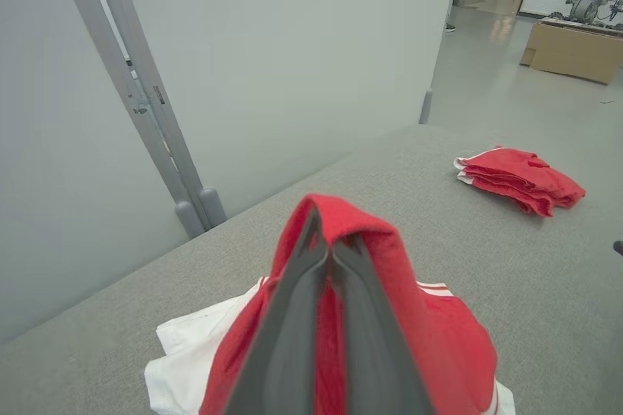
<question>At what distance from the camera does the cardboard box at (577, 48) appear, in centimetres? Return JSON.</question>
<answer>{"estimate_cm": 179.9}</answer>
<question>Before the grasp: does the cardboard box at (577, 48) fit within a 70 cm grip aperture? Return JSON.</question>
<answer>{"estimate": true}</answer>
